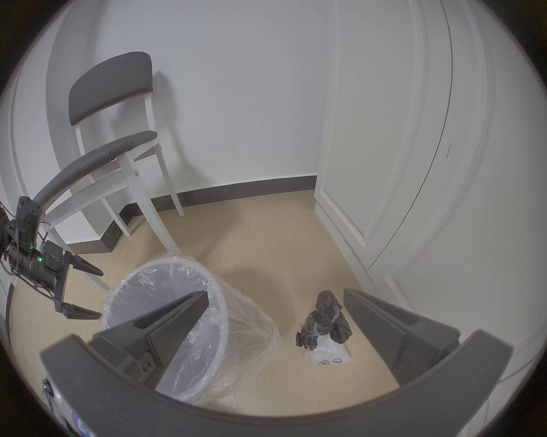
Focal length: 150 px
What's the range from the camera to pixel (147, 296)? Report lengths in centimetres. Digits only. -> 20.9
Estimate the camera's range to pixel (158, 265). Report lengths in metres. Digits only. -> 0.221
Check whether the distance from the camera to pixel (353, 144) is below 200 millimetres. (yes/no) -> no
